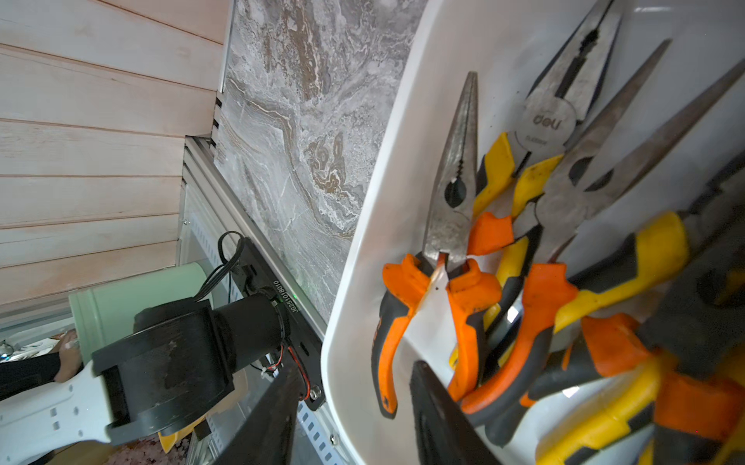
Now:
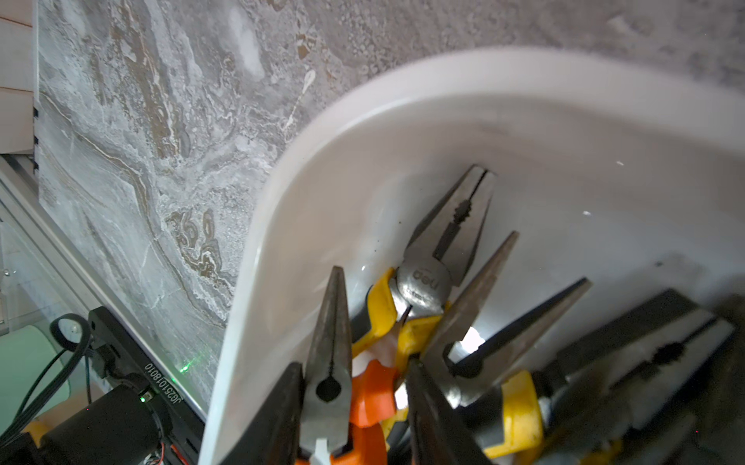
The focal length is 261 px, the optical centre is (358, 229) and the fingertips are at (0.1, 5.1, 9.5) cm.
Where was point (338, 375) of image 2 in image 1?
[465, 176]
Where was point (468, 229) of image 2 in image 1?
[595, 58]
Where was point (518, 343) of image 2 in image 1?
[657, 138]
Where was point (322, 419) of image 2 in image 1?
[447, 227]
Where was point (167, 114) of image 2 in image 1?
[315, 63]
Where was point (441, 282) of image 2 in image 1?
[564, 119]
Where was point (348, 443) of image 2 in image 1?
[465, 264]
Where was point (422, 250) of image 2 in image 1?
[544, 93]
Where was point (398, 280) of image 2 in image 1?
[517, 132]
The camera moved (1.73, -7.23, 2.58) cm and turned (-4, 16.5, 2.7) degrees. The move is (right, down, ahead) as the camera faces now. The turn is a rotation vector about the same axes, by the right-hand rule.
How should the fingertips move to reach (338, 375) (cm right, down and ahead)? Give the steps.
Same point in image 1: (465, 176)
Lens distortion: small
Corrected for the turn = (465, 176) rotated by (4, -16.5, -2.7) degrees = (383, 158)
Shift in y = 158 - 375 = -217 px
Pixels from centre = 158 - 229 = -71 px
Depth = (focal length · move down - pixels from centre · move ahead) / shift = (261 · (-7.23) - (-71) · 2.58) / (-217) = (-1887.03 - (-183.18)) / (-217) = -1703.85 / (-217) = 7.9 cm
Right of the camera ≈ -0.6 cm
Down from the camera ≈ 4.1 cm
From the fingertips = (right, down, depth) - fingertips = (-0.6, 4.1, 7.9) - (0.1, 5.1, 9.5) = (-0.7, -1.0, -1.6) cm
Is that point where the fingertips would close? maybe
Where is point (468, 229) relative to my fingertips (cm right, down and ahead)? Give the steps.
Same point in image 1: (595, 58)
Lens distortion: small
Corrected for the turn = (595, 58) rotated by (4, -16.5, -2.7) degrees = (484, 57)
Shift in y = 57 - 229 = -172 px
Pixels from centre = 57 - 229 = -172 px
Depth = (focal length · move down - pixels from centre · move ahead) / shift = (261 · (-7.23) - (-172) · 2.58) / (-172) = (-1887.03 - (-443.76)) / (-172) = -1443.27 / (-172) = 8.4 cm
Right of the camera = (x - centre x) · depth / focal length = (468 - 358) · 8.4 / 261 = 3.5 cm
Down from the camera = (y - centre y) · depth / focal length = (229 - 229) · 8.4 / 261 = 0.0 cm
From the fingertips = (right, down, depth) - fingertips = (3.5, 0.0, 8.4) - (0.1, 5.1, 9.5) = (3.4, -5.1, -1.1) cm
Is that point where the fingertips would close? no
